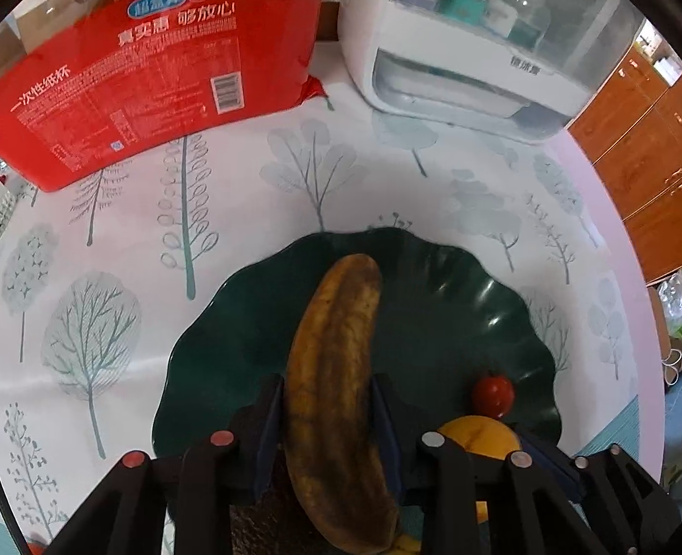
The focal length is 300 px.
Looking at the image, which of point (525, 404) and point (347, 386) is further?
point (525, 404)

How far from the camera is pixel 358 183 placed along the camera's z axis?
0.213 m

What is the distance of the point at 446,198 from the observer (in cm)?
22.2

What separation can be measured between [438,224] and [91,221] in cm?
27.1

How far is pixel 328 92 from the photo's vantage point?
253 millimetres

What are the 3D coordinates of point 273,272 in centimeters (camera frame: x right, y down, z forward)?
(-3.6, -0.3, 15.5)

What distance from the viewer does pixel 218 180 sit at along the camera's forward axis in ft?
0.656

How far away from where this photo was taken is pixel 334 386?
0.099m

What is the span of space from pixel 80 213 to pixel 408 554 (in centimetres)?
31.2

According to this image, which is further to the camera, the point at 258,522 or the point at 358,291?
the point at 358,291

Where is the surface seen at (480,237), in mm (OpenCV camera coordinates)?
(108, -32, 213)

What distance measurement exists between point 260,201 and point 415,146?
14.1 cm

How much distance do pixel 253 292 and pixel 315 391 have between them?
72 mm

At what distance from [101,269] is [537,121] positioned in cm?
43.6

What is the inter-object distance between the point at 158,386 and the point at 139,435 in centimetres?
3.5

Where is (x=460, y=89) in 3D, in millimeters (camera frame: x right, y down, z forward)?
(112, -176, 222)

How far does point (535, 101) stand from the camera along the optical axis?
19.6 cm

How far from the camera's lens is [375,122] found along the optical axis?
0.244 meters

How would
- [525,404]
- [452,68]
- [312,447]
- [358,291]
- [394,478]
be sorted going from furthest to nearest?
[452,68] > [525,404] > [358,291] > [312,447] > [394,478]

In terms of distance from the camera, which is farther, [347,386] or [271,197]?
[271,197]

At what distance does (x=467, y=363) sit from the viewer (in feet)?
0.547

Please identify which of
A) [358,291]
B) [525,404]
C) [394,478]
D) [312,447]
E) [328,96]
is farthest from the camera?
[328,96]

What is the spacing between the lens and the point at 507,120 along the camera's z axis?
0.857ft
